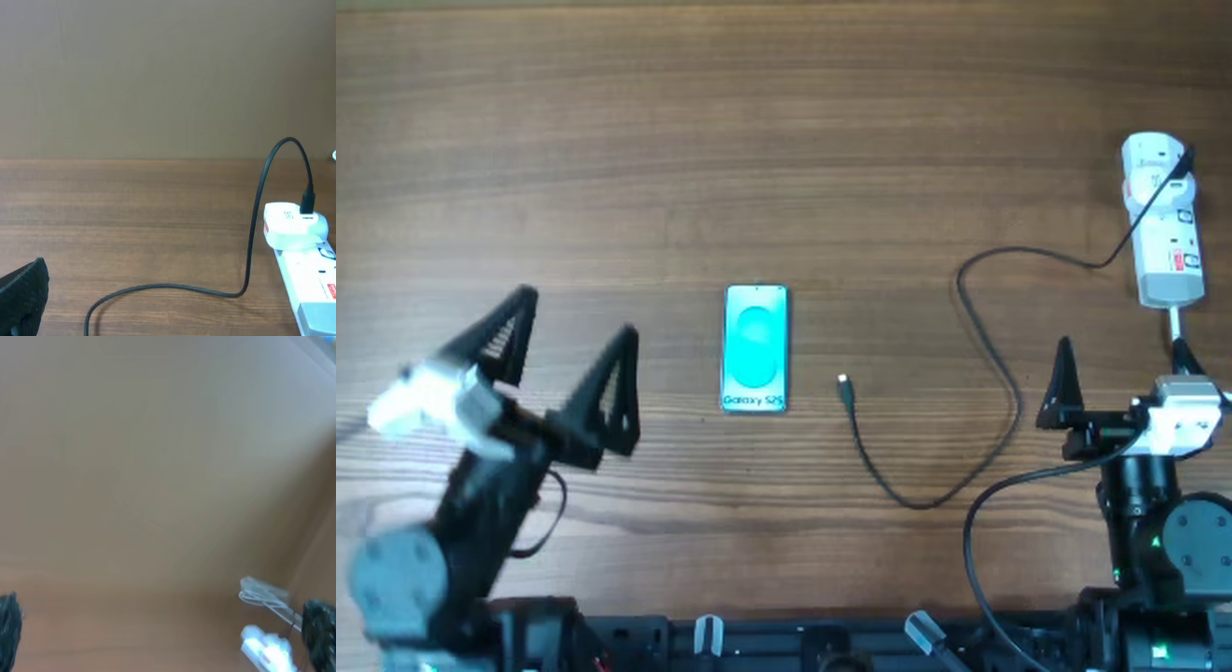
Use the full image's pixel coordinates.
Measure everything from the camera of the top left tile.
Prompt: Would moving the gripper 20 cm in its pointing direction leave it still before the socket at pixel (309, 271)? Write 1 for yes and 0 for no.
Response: 0

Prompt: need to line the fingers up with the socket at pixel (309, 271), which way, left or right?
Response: right

